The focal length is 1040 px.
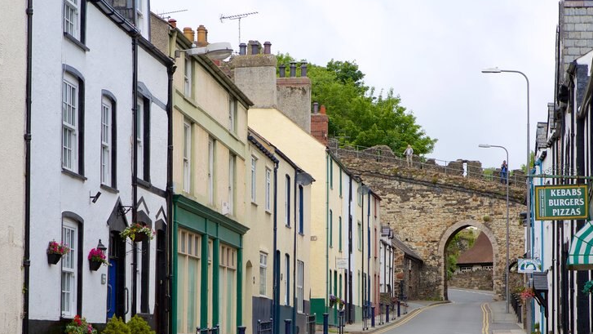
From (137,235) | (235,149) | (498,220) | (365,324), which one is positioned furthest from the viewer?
(498,220)

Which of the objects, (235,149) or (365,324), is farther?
(365,324)

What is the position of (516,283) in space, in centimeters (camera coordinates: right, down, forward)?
(1532, 812, 7264)

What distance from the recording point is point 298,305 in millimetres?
40162

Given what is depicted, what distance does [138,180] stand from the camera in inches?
852

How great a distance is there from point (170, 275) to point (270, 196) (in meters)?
11.9

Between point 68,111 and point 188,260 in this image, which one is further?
point 188,260

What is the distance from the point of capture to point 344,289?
5140 centimetres

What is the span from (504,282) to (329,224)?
28796 millimetres

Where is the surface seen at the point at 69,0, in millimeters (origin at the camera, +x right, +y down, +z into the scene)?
(-3965, -2909, 18157)

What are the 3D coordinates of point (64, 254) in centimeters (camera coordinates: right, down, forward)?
(-392, 148, 1747)

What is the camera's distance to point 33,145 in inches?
640

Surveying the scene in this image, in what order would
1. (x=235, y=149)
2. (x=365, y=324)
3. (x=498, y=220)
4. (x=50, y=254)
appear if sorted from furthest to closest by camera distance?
(x=498, y=220), (x=365, y=324), (x=235, y=149), (x=50, y=254)

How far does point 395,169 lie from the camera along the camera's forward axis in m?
74.5

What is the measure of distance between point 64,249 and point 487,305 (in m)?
52.2

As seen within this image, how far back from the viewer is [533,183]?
158ft

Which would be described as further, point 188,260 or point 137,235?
point 188,260

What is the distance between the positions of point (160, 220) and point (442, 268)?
5282 centimetres

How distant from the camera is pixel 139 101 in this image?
73.2 ft

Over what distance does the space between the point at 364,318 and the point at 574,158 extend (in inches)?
837

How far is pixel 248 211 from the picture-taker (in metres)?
31.7

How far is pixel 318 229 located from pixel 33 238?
3013 centimetres

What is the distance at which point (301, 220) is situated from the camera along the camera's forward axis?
4092cm
